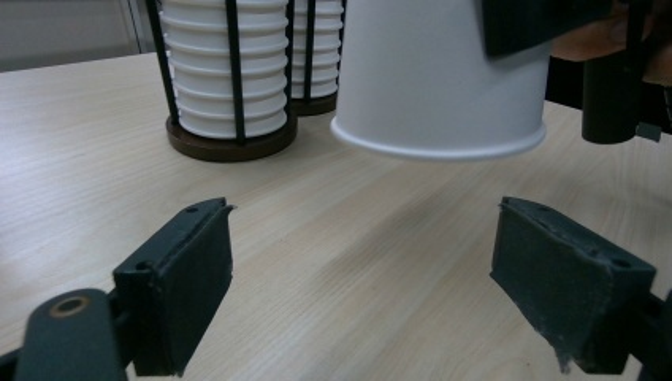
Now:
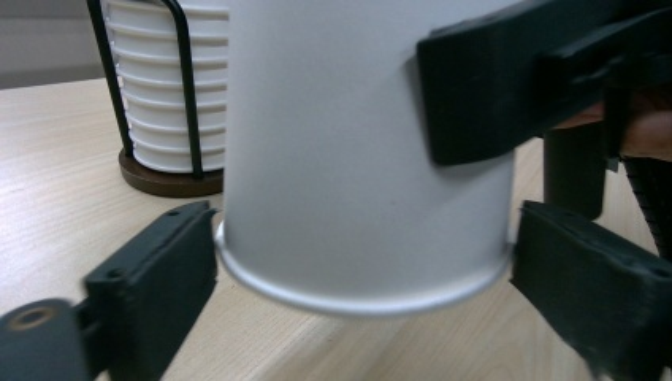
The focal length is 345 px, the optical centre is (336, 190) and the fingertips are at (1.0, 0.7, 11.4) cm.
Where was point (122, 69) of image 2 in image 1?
[170, 38]
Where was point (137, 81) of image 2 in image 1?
[183, 50]
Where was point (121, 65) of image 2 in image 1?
[169, 35]
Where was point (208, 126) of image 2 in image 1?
[253, 92]
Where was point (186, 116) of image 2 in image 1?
[231, 84]
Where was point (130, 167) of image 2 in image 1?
[178, 134]
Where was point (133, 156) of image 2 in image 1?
[180, 124]
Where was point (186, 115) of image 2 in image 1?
[232, 82]
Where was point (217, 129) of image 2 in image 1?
[260, 97]
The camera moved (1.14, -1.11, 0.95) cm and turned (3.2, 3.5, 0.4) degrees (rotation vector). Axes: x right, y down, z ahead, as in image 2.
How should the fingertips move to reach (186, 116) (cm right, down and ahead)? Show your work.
Same point in image 1: (231, 84)
Lens distortion: small
Without the rotation = (231, 84) rotated by (-3.2, -3.5, -0.4) degrees = (209, 104)
Shift in x = 209 - 186 = 23 px
Pixels from centre = 209 - 336 = -127 px
Depth = (focal length × move right - pixels from centre × move ahead) / shift = (345 × 1.14 - (-127) × 0.95) / 23 = (393.3 - (-120.65)) / 23 = 513.95 / 23 = 22.3 cm
Right of the camera = (x - centre x) × depth / focal length = (186 - 336) × 22.3 / 345 = -9.7 cm
Down from the camera = (y - centre y) × depth / focal length = (116 - 190) × 22.3 / 345 = -4.8 cm
Offset = (right, down, depth) - fingertips = (-9.7, -4.8, 22.3) - (1.0, 0.7, 11.4) = (-10.7, -5.5, 10.9) cm
Between the fingers? no
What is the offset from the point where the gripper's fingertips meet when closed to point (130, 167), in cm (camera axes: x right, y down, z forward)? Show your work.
Same point in image 1: (178, 134)
Lens distortion: small
Without the rotation = (178, 134) rotated by (-3.2, -3.5, -0.4) degrees = (153, 153)
Shift in x = 153 - 130 = 23 px
Pixels from centre = 153 - 336 = -183 px
Depth = (focal length × move right - pixels from centre × move ahead) / shift = (345 × 1.14 - (-183) × 0.95) / 23 = (393.3 - (-173.85)) / 23 = 567.15 / 23 = 24.7 cm
Right of the camera = (x - centre x) × depth / focal length = (130 - 336) × 24.7 / 345 = -14.7 cm
Down from the camera = (y - centre y) × depth / focal length = (167 - 190) × 24.7 / 345 = -1.6 cm
Offset = (right, down, depth) - fingertips = (-14.7, -1.6, 24.7) - (1.0, 0.7, 11.4) = (-15.7, -2.3, 13.3) cm
Between the fingers? no
